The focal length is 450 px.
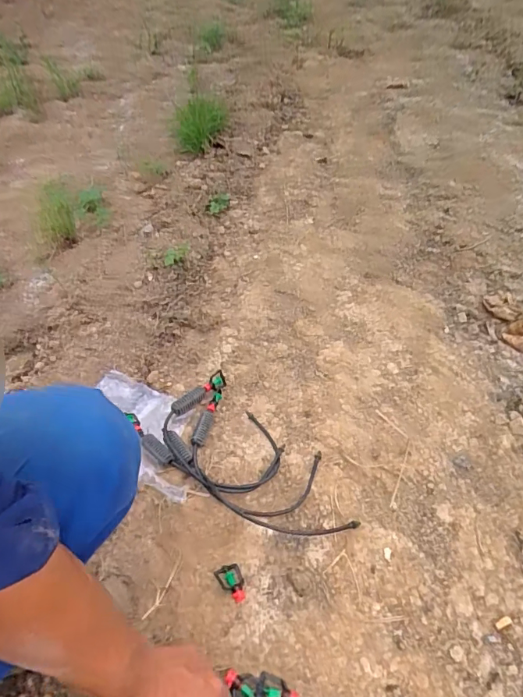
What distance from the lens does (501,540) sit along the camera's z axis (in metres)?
0.653

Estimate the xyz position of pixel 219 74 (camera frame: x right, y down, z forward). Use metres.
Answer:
(-0.189, -1.241, 2.053)

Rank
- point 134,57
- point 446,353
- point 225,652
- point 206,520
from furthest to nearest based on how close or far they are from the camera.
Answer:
point 134,57 > point 446,353 > point 206,520 > point 225,652

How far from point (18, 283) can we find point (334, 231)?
82.3 cm

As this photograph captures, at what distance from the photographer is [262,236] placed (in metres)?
1.235

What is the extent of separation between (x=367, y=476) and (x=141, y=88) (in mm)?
1801

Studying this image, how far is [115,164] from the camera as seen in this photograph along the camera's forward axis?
1481 millimetres

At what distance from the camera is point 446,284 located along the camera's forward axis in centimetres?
111.9

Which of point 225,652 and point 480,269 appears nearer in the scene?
point 225,652

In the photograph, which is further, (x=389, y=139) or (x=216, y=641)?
(x=389, y=139)

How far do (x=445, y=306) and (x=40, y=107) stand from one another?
166.3cm

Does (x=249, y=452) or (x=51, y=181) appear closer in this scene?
(x=249, y=452)

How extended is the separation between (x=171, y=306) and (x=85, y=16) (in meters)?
2.078

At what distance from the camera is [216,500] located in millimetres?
687

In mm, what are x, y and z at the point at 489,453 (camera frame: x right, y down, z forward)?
(382, 176, 762)

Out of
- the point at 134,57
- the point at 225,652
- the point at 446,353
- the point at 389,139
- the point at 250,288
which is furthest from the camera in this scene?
the point at 134,57

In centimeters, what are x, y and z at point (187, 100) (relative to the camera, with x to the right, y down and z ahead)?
(-32.9, -110.9, 202.4)

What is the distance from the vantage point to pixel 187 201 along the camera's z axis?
1.290 m

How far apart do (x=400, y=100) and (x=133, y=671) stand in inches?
96.29

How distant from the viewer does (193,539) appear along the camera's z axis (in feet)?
2.134

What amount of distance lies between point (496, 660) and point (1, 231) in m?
1.390

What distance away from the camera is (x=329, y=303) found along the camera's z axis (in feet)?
3.402

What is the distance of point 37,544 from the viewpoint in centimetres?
24.9
